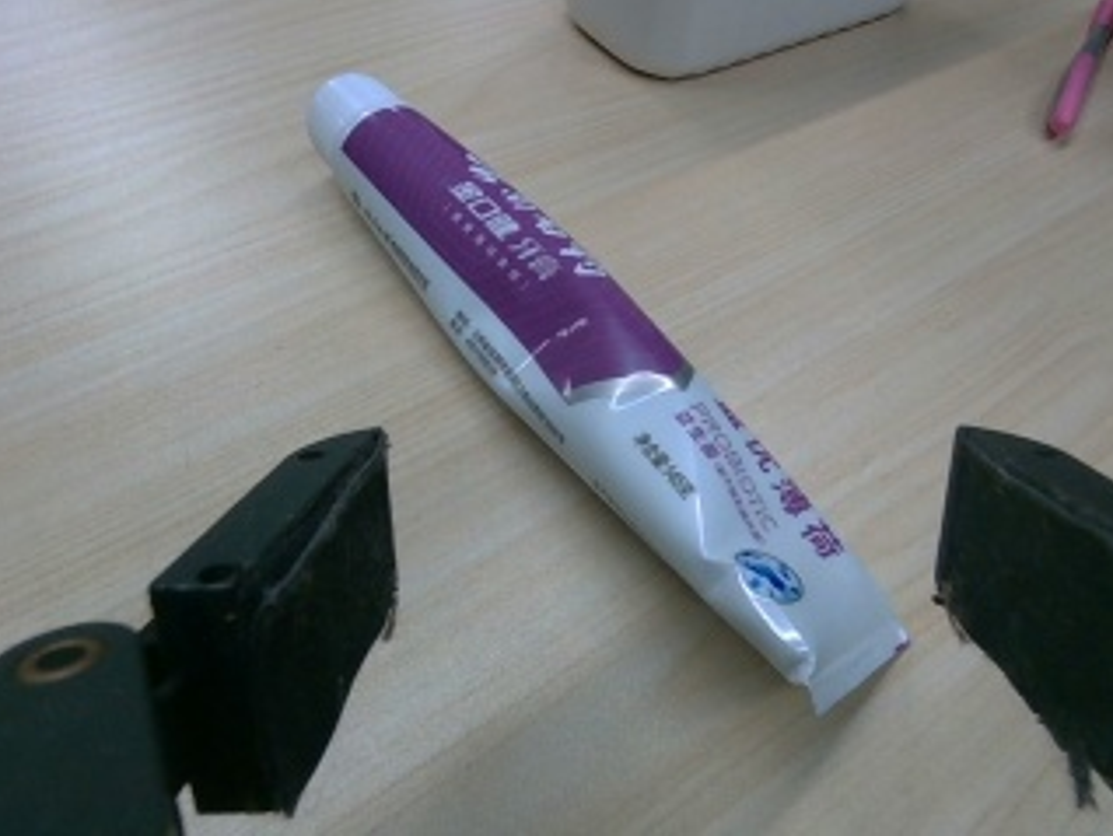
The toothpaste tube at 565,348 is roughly 0.03 m across.
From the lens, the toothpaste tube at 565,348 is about 0.16 m away.
